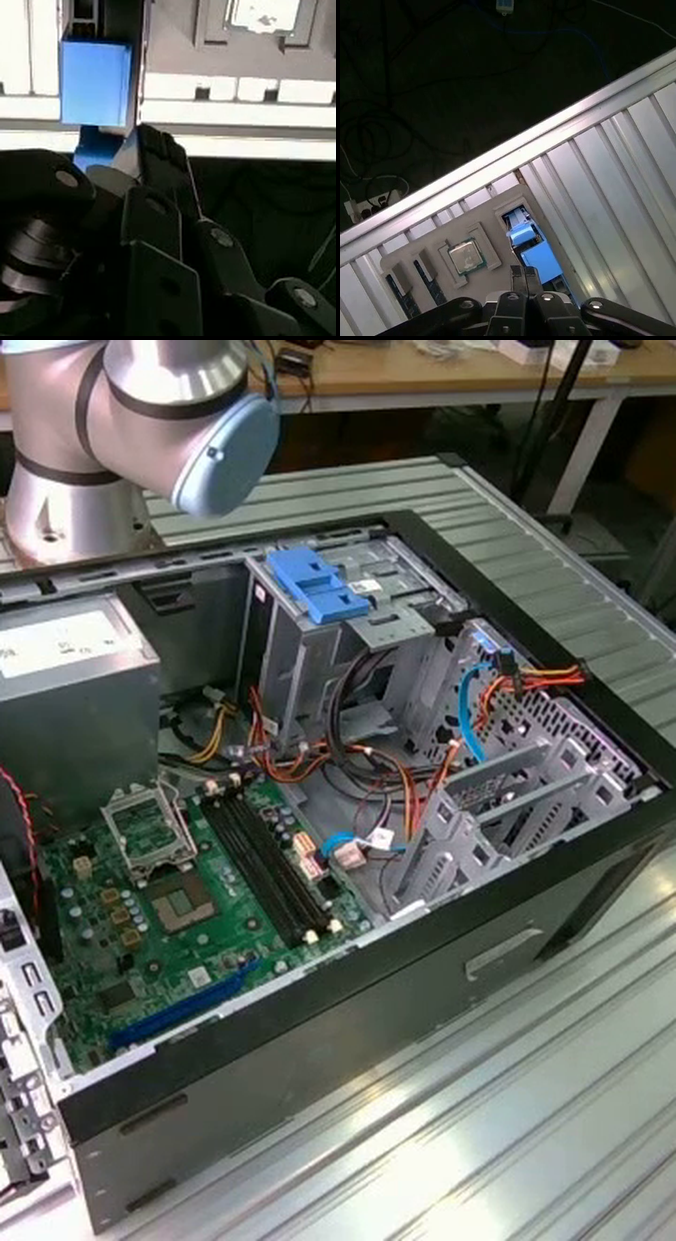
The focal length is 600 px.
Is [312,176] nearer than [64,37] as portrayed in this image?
No

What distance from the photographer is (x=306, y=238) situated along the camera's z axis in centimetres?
142.8

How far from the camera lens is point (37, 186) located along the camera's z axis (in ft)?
0.35

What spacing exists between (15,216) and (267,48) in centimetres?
25.5

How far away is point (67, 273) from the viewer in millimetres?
114

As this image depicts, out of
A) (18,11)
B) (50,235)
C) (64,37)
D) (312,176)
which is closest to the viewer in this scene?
(50,235)

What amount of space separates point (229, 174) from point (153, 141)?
1179mm

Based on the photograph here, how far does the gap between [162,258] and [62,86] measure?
3.71 inches

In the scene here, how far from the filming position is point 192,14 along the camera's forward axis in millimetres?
324

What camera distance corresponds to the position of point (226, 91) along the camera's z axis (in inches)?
13.96

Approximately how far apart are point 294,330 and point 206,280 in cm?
2.0

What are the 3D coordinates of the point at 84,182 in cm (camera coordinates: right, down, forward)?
(-1.7, 0.3, 11.9)

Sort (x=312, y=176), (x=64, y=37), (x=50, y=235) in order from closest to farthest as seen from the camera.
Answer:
(x=50, y=235)
(x=64, y=37)
(x=312, y=176)

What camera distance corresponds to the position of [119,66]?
17.9 cm

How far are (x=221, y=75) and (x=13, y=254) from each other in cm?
25.2

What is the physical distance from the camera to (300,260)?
145.6 centimetres

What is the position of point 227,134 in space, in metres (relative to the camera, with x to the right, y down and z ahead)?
(0.035, -0.020, 0.368)

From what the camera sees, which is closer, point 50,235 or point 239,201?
point 50,235

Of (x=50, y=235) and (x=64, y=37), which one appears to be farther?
(x=64, y=37)

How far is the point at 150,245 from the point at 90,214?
0.02 m

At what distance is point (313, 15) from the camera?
0.32 m

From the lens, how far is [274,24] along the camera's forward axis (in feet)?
1.05

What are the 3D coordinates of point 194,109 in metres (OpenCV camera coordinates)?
(0.015, -0.034, 0.359)
